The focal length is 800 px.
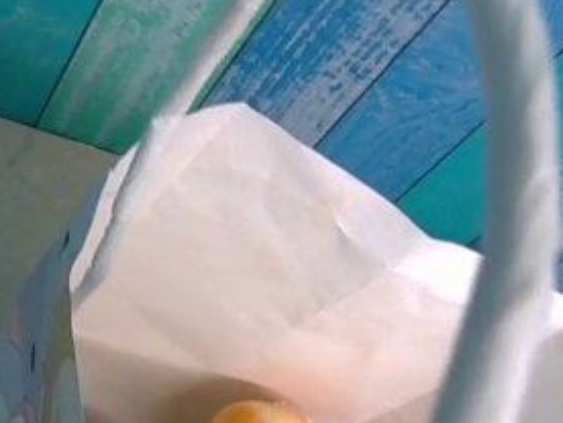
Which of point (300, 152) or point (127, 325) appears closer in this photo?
point (300, 152)

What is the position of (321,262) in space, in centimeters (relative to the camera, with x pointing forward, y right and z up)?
(21.2, 1.0, -1.3)

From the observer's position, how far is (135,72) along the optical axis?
51.7 cm

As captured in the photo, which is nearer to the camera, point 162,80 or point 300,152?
point 300,152

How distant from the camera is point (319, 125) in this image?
57.7 centimetres

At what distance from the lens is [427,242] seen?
204 mm

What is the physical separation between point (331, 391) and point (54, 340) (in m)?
0.140

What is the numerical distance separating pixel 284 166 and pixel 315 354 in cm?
7.7

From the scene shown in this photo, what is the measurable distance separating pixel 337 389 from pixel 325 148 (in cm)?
35.4

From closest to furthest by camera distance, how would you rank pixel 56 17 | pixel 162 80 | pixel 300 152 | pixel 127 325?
pixel 300 152 → pixel 127 325 → pixel 56 17 → pixel 162 80

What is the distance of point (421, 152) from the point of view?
613 millimetres

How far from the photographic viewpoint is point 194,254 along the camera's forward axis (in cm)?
21.8

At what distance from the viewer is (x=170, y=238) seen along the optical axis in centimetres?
21.4

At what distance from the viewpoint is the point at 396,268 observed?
0.208 metres

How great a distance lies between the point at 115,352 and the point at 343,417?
8.0 cm

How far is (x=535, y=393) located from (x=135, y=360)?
12.3cm

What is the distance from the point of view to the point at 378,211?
0.200 meters

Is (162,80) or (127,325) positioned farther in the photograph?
(162,80)

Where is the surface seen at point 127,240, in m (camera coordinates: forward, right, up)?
(0.215, -0.042, -0.008)

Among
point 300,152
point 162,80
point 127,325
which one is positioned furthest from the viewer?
point 162,80

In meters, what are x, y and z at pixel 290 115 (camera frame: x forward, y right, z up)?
(0.567, 0.005, 0.066)

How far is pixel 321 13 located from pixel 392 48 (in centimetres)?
5.7

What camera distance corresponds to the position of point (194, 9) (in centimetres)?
48.8
